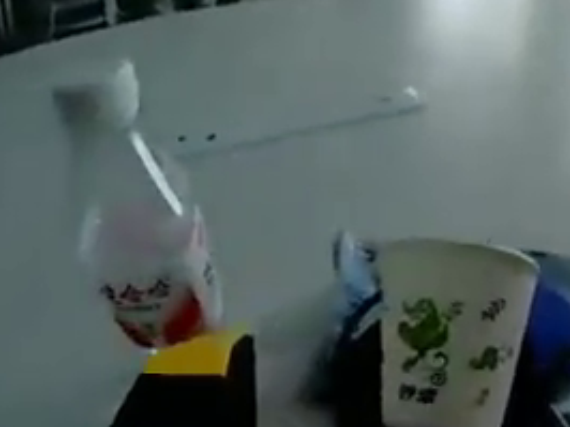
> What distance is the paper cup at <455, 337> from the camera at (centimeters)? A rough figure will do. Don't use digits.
Seventeen centimetres.
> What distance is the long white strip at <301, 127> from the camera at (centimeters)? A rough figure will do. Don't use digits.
Forty-six centimetres.
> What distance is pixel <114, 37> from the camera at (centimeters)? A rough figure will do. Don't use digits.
Eighty-one centimetres.
